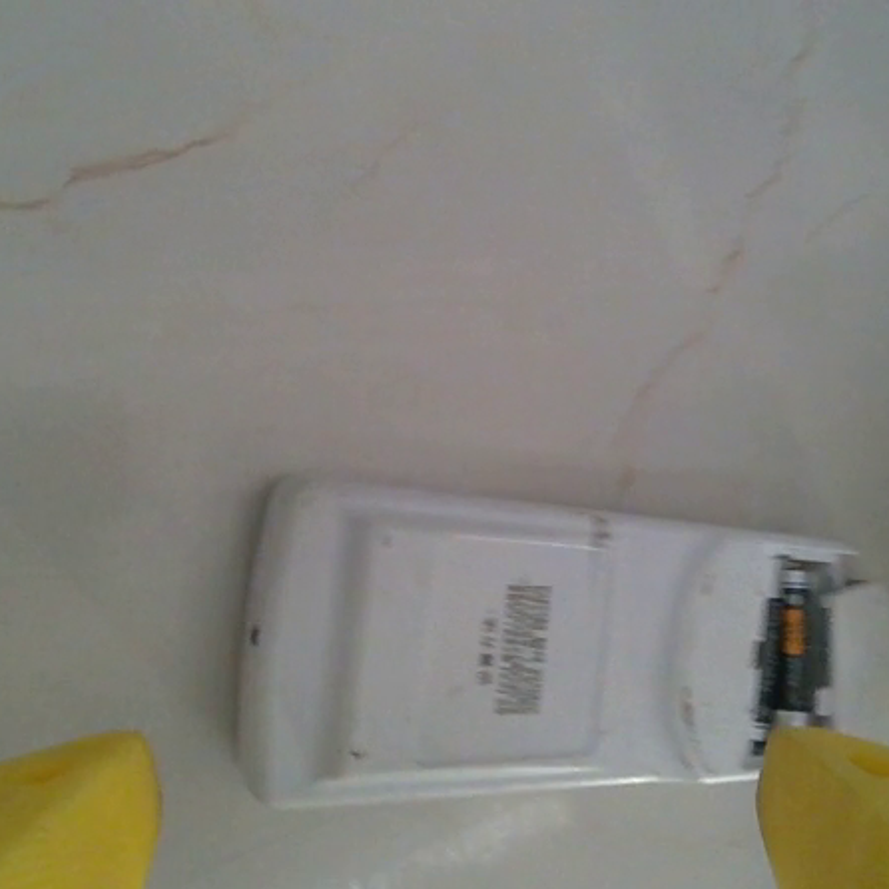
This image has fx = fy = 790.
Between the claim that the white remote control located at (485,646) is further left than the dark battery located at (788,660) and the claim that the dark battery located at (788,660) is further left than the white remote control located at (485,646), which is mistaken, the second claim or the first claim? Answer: The second claim
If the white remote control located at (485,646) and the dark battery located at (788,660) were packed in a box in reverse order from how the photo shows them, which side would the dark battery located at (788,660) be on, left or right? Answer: Left
